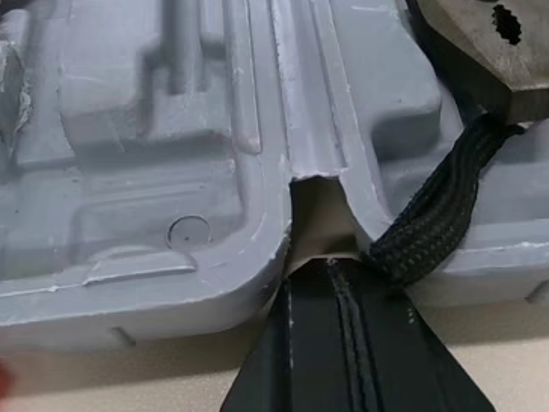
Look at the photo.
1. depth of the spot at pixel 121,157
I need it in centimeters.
The depth is 10.5 cm.
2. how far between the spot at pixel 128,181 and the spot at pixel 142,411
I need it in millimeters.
39 mm
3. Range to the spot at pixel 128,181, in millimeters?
It's 103 mm away.
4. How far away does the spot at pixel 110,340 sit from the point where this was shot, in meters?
Estimated at 0.085 m.
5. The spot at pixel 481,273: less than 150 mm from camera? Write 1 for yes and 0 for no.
1
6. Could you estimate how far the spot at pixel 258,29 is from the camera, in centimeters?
Around 11.7 cm.
